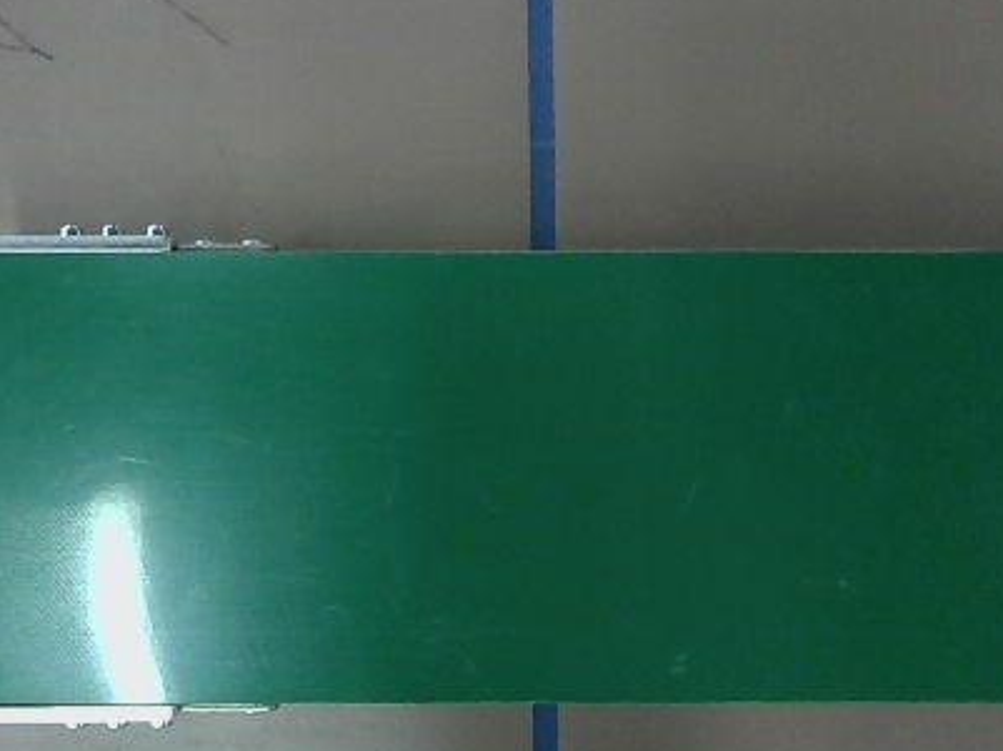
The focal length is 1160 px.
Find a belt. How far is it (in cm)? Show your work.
Location: (556, 479)
Edge pixels: (545, 254), (545, 699)
Span in the image = 699 - 254 = 445 px
Physical span ~ 14.7 cm
Distance = focal length * physical span / span in the image = 1160 * 14.7 / 445 = 38.3 cm
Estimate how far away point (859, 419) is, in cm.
38.0
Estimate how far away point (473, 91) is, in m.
0.447
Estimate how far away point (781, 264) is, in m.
0.377
